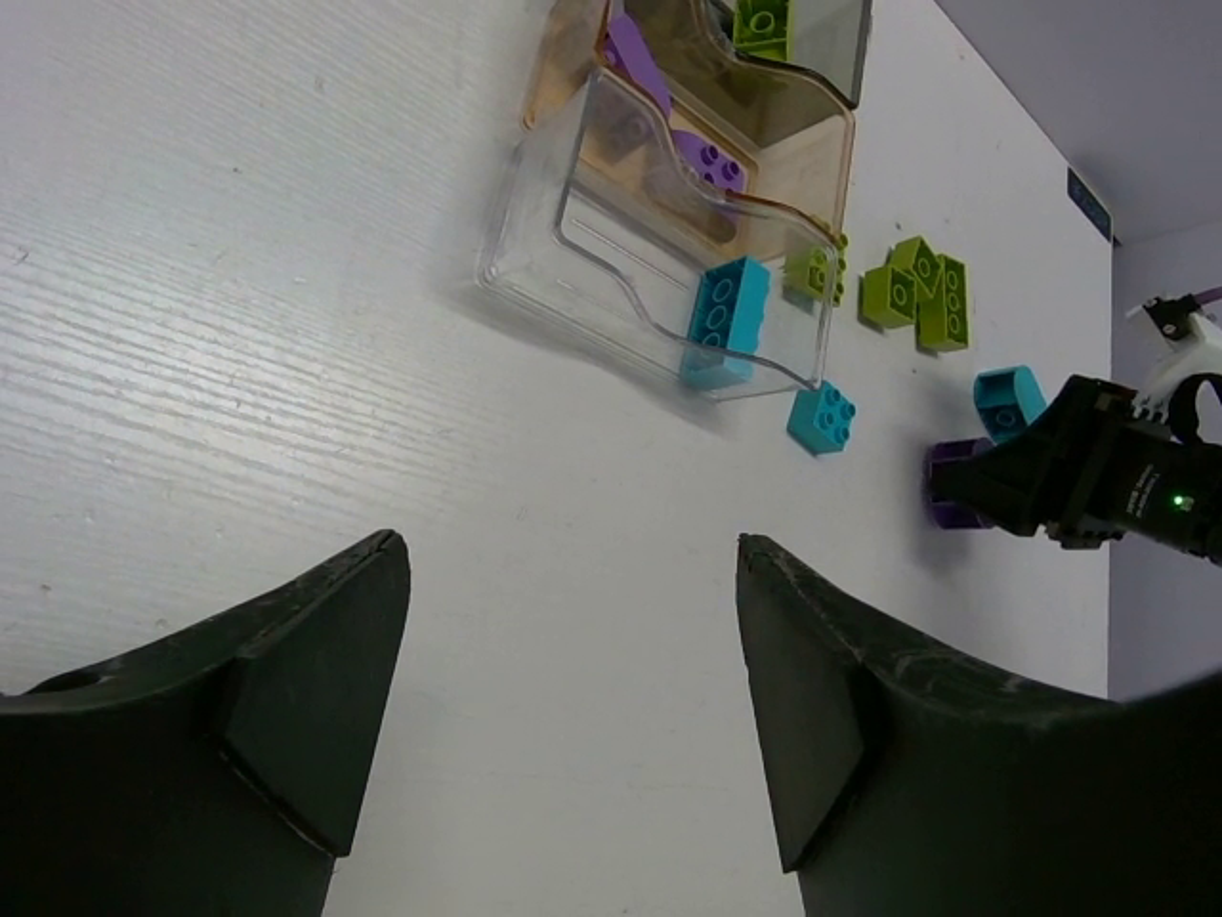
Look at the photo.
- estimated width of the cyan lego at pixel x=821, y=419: 4 cm
